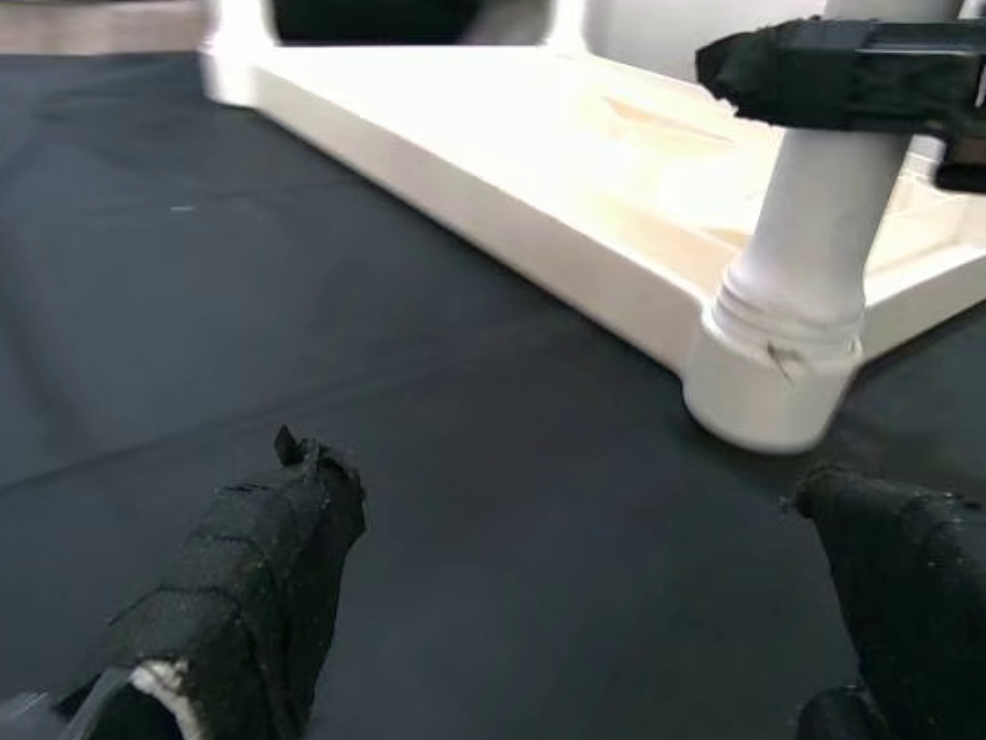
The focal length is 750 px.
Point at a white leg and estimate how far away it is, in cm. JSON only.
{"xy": [241, 35], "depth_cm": 48.2}
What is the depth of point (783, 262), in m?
0.219
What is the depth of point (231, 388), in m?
0.231
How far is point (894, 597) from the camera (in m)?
0.084
